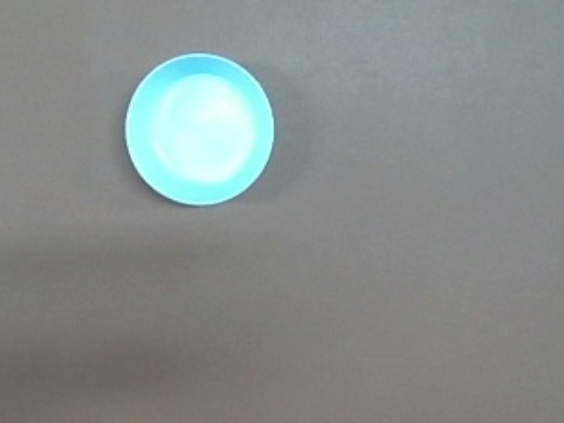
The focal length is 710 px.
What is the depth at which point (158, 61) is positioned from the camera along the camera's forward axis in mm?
615

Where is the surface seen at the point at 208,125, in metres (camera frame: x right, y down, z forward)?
(-0.063, -0.072, 0.613)

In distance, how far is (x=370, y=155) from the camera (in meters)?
0.630

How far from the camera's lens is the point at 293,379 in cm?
65.3

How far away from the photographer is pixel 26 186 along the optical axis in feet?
2.042

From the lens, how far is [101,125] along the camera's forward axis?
0.619 m

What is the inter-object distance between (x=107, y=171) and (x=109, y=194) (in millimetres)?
19

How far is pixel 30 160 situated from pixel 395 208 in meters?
0.324

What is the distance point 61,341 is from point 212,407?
0.154 meters

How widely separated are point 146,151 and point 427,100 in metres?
0.241

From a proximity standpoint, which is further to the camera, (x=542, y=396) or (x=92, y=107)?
(x=542, y=396)

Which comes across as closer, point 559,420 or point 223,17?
point 223,17

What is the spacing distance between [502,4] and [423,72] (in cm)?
8.1

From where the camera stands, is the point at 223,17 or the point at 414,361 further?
the point at 414,361

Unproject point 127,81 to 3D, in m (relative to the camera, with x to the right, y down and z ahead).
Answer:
(-0.133, -0.110, 0.615)

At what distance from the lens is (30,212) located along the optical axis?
62.5 cm

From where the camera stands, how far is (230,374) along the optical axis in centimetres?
65.0

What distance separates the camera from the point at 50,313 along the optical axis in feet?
2.092

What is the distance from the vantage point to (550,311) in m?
0.651

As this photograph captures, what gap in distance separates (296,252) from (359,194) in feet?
0.245

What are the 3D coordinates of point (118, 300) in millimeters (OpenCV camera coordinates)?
(-150, 81, 638)
